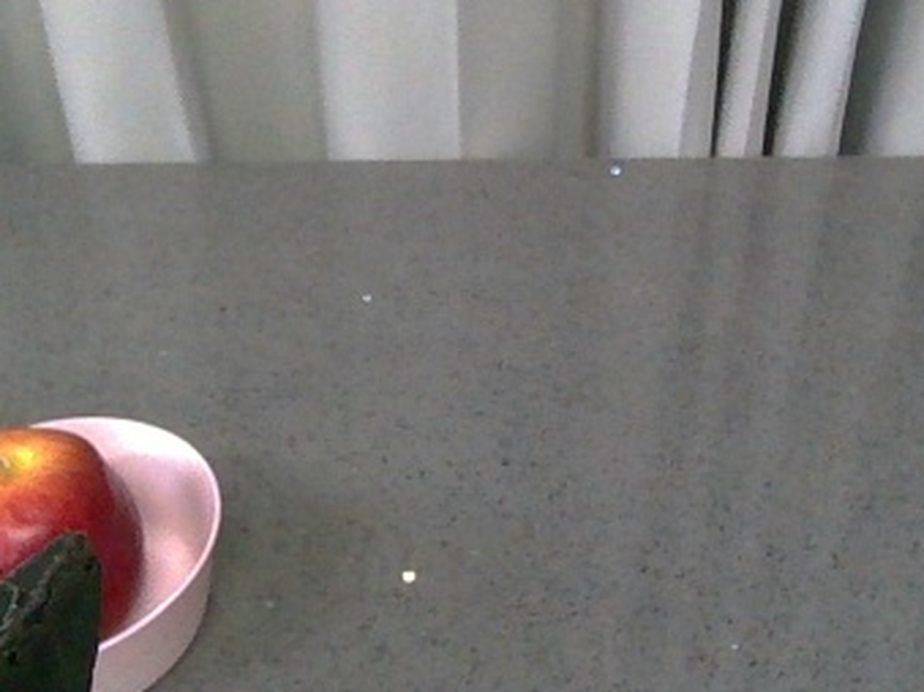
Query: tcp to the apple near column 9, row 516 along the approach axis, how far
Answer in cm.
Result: 18.9 centimetres.
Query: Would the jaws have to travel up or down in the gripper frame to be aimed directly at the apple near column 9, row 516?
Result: Down.
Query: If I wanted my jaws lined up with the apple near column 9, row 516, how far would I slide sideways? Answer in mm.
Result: 151 millimetres to the left.
